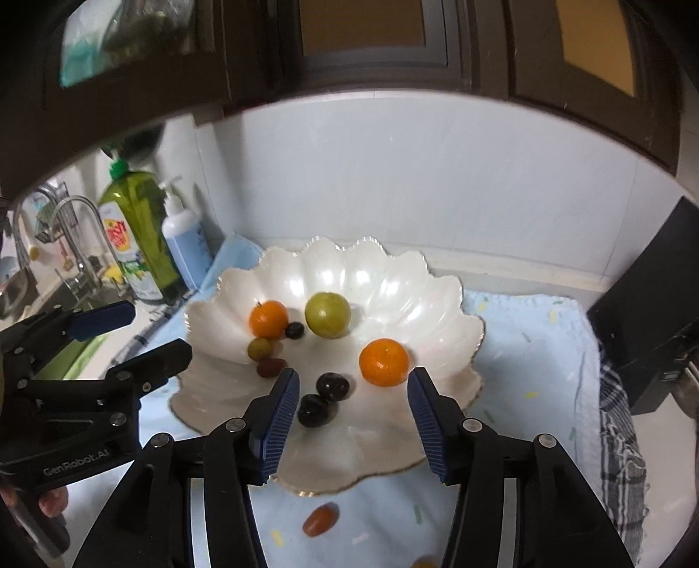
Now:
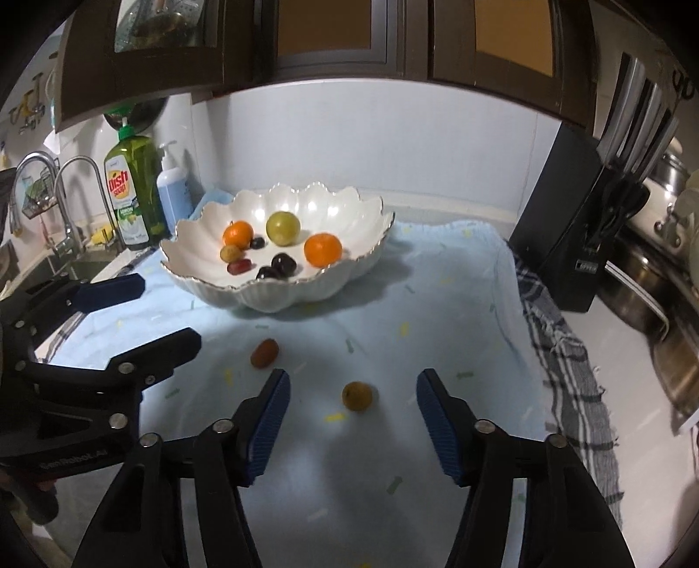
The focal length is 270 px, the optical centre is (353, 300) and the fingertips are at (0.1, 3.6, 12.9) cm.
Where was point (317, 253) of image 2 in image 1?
[379, 373]
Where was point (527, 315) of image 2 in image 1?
[602, 434]
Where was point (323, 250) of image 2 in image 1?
[386, 370]
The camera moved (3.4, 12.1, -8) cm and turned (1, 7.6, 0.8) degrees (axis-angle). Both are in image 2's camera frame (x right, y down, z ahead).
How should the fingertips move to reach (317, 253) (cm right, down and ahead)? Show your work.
Same point in image 1: (379, 373)
Lens distortion: small
With the camera's turn undone = (379, 373) rotated by (-1, -7.6, -0.8) degrees = (344, 378)
Disparity in y = 378 - 253 = 125 px
Pixels from centre = 378 - 300 = 78 px
Depth = (focal length * move down - pixels from centre * move ahead) / disparity = (270 * 12.1 - 78 * (-8)) / 125 = (3267 - (-624)) / 125 = 3891 / 125 = 31.1 cm
Right of the camera = (x - centre x) * depth / focal length = (317 - 353) * 31.1 / 270 = -4.1 cm
Down from the camera = (y - centre y) * depth / focal length = (253 - 300) * 31.1 / 270 = -5.4 cm
Offset = (right, down, depth) - fingertips = (-4.1, -5.4, 31.1) - (0.1, 3.6, 12.9) = (-4.2, -9.0, 18.2) cm
Would closing now pinch that exact spot? no
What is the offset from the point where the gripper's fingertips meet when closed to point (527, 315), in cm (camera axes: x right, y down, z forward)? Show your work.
Same point in image 1: (602, 434)
Lens distortion: too large to triangulate
Depth ≈ 27.2 cm
Right of the camera ≈ 20.6 cm
Down from the camera ≈ 1.8 cm
Offset = (right, down, depth) - fingertips = (20.6, 1.8, 27.2) - (0.1, 3.6, 12.9) = (20.5, -1.8, 14.3) cm
Would closing now pinch that exact spot? no
